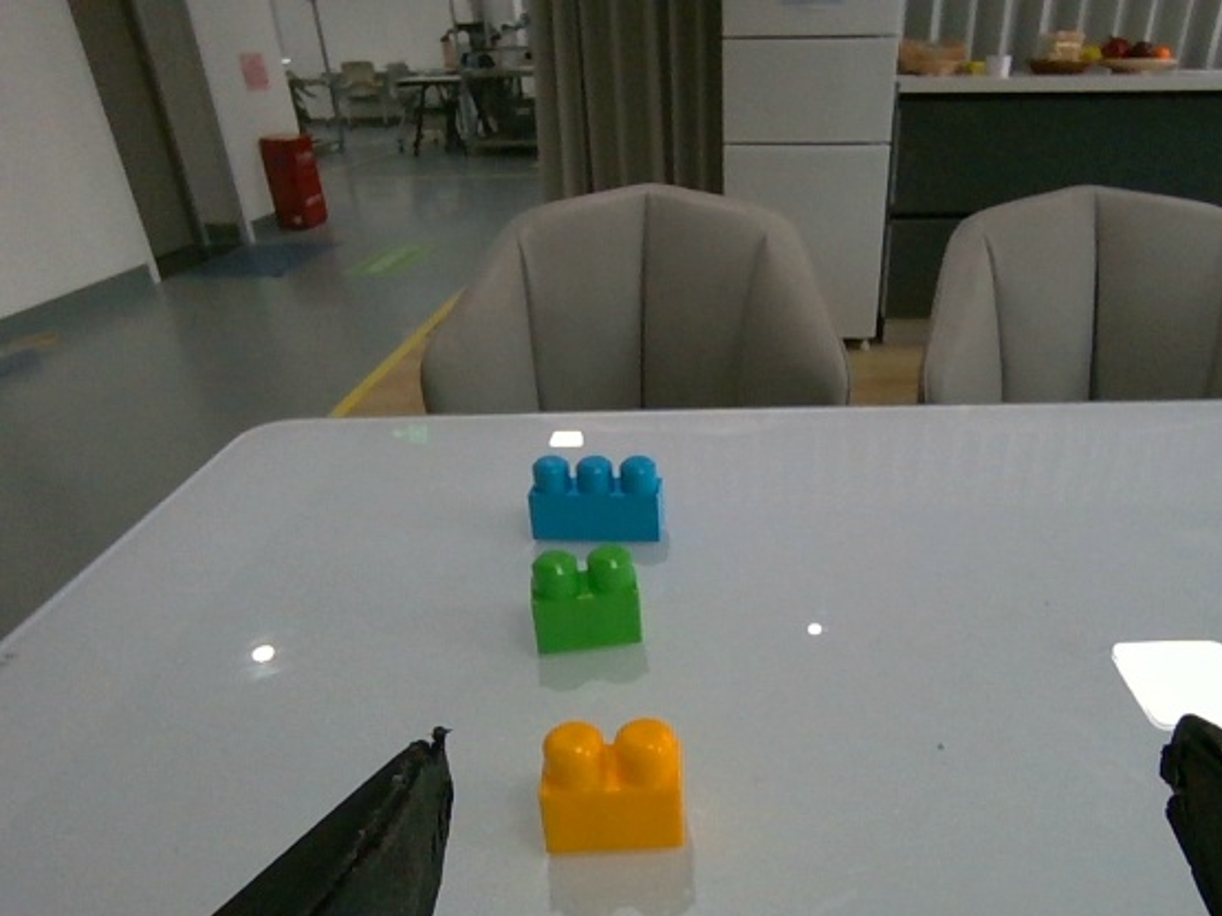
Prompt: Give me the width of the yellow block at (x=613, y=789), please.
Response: About 0.062 meters

